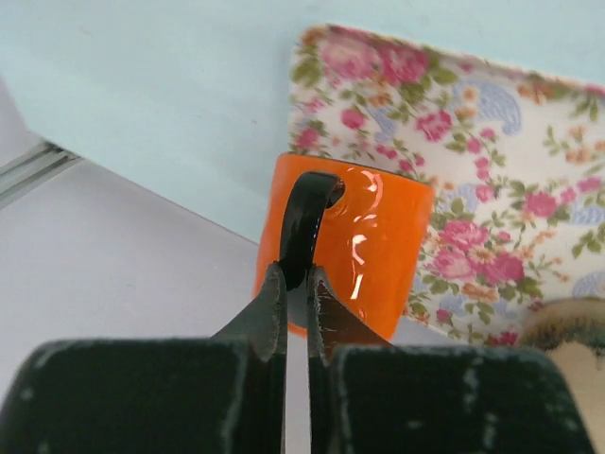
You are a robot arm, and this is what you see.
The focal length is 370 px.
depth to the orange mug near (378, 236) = 156 mm
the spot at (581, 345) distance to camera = 205 mm
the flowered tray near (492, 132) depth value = 198 mm
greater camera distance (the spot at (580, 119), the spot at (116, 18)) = The spot at (116, 18)
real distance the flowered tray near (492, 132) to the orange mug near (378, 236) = 98 mm
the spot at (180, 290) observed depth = 409 mm
